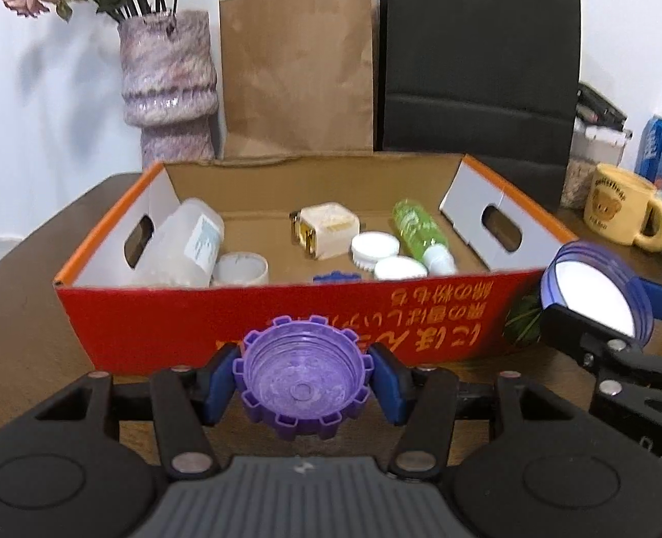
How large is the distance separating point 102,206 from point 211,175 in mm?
195

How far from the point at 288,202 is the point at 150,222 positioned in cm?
15.0

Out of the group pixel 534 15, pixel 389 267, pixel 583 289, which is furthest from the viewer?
pixel 534 15

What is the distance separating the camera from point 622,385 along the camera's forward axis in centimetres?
8.9

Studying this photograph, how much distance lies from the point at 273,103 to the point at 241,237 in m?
0.209

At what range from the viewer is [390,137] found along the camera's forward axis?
1.421ft

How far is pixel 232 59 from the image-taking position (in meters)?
0.452

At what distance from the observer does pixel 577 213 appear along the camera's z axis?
1.509ft

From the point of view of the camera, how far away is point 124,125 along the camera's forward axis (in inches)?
21.50

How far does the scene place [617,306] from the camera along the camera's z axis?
0.162m

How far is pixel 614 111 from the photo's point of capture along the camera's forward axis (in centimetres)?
41.8

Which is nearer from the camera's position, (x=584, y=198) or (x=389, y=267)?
(x=389, y=267)

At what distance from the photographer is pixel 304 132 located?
471mm

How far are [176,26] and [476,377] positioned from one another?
0.476 metres

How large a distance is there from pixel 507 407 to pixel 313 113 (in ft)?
1.467

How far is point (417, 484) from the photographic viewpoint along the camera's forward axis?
0.183ft

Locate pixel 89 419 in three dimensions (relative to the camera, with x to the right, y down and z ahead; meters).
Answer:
(-0.053, 0.034, 0.068)

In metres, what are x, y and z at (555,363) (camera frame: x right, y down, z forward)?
(0.159, 0.066, 0.229)

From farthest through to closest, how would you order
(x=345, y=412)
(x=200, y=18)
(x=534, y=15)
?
(x=200, y=18) > (x=534, y=15) > (x=345, y=412)

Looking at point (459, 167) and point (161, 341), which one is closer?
point (161, 341)

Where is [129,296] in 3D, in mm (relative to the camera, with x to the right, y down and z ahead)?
(-101, 14, 173)

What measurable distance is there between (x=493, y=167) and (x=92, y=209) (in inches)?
20.77
